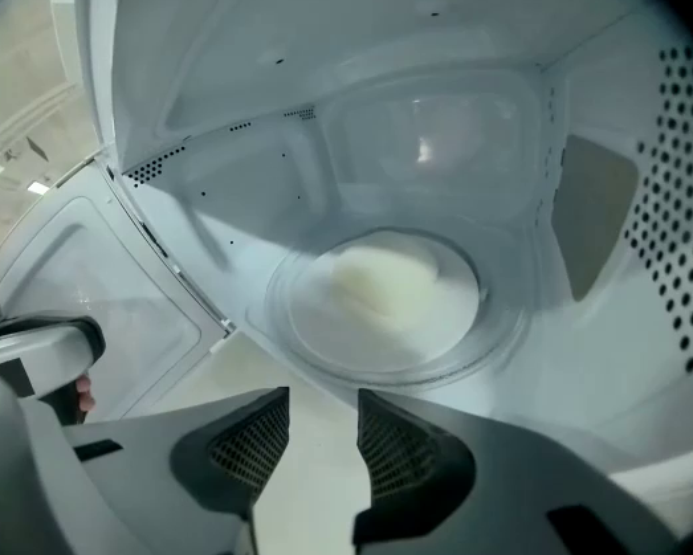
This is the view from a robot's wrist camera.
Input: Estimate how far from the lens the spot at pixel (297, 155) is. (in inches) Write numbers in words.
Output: Ten inches
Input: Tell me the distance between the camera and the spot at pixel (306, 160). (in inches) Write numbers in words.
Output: Eleven inches
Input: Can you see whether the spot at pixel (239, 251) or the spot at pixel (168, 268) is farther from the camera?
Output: The spot at pixel (239, 251)
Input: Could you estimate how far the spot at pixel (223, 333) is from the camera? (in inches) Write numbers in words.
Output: Eight inches
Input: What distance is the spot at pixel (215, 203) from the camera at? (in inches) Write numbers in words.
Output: Seven inches
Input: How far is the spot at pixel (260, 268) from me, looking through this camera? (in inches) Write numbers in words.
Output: Ten inches
